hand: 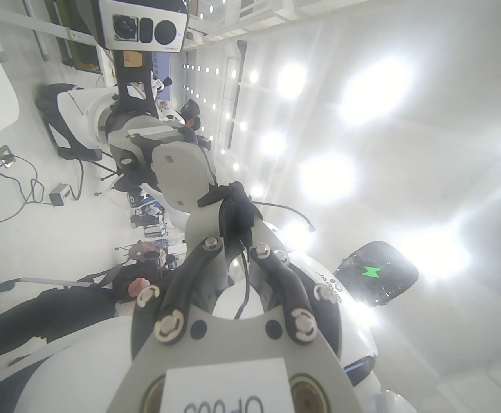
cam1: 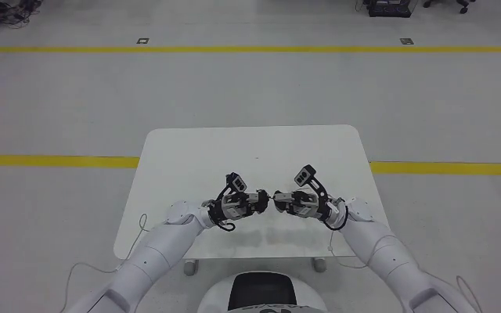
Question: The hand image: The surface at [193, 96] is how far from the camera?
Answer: 670 centimeters

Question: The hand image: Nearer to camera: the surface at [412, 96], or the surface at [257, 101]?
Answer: the surface at [412, 96]

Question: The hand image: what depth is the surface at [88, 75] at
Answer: 244 centimeters

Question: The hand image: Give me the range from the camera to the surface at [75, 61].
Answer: 194 centimeters

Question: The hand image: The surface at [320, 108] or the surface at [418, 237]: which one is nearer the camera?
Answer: the surface at [418, 237]

